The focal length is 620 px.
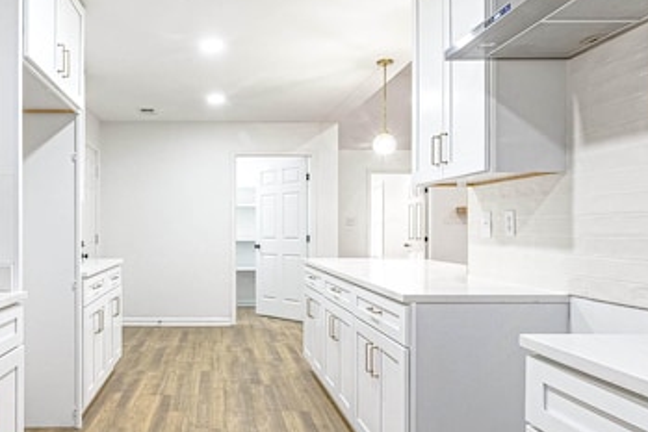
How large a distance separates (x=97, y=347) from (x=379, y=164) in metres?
4.93

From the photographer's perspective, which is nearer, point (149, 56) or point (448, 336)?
point (448, 336)

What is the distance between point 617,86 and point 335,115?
4942 millimetres

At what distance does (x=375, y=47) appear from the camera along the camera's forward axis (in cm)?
454

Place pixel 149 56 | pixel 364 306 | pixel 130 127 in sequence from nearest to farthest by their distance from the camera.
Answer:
1. pixel 364 306
2. pixel 149 56
3. pixel 130 127

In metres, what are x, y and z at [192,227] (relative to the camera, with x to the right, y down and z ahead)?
(-1.55, 0.13, 7.09)

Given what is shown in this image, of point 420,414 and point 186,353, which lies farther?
point 186,353

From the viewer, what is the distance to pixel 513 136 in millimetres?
2570

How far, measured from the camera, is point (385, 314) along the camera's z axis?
276 centimetres

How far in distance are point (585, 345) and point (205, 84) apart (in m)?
4.49

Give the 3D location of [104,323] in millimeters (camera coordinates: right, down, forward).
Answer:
(-1538, 758, 4162)

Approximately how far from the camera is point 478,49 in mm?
2339

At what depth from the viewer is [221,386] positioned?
4460mm

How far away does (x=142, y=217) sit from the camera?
701 cm

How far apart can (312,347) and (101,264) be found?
67.8 inches

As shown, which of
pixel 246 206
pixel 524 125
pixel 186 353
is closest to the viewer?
pixel 524 125

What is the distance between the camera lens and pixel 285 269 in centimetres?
760

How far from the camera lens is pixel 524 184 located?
2.91 m

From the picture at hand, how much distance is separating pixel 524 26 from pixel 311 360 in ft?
10.9

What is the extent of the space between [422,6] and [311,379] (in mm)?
2821

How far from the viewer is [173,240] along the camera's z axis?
7.07 meters

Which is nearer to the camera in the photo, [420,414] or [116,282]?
[420,414]

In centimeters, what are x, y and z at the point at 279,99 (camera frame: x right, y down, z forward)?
(-46, -115, 611)
